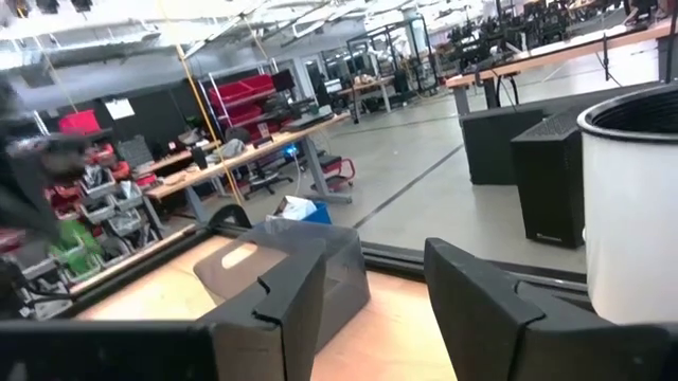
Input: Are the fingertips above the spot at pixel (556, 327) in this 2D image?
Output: Yes.
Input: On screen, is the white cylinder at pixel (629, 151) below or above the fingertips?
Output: Above.
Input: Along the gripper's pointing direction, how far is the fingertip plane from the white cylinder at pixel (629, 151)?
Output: Around 17 mm.
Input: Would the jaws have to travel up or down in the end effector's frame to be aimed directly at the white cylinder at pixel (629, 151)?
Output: Up.
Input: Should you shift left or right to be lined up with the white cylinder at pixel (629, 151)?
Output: Right.
